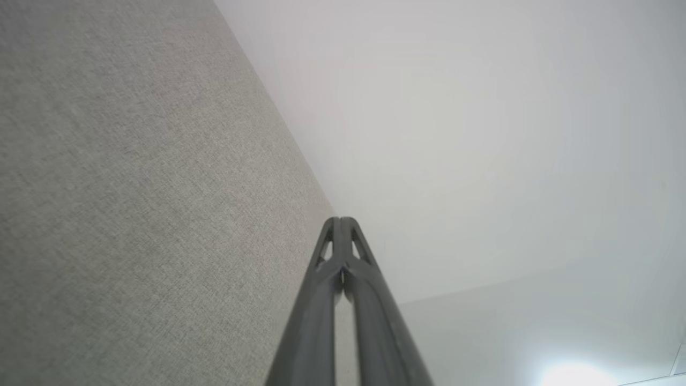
lens-to-pixel (72, 355) distance - 11.4 centimeters
further back: pixel (525, 130) or pixel (84, 139) - pixel (525, 130)
distant one of pixel (529, 174), pixel (527, 253) - pixel (527, 253)
